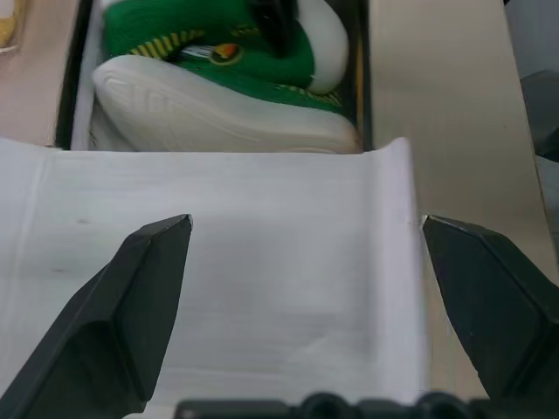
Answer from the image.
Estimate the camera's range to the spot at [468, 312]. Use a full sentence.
The spot at [468, 312] is at a depth of 0.079 meters.
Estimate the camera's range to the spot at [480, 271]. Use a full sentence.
The spot at [480, 271] is at a depth of 0.074 meters.
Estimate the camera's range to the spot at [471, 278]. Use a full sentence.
The spot at [471, 278] is at a depth of 0.078 meters.
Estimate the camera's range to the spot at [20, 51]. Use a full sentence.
The spot at [20, 51] is at a depth of 0.267 meters.
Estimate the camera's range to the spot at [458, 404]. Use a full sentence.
The spot at [458, 404] is at a depth of 0.052 meters.
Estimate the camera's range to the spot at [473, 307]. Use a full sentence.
The spot at [473, 307] is at a depth of 0.077 meters.
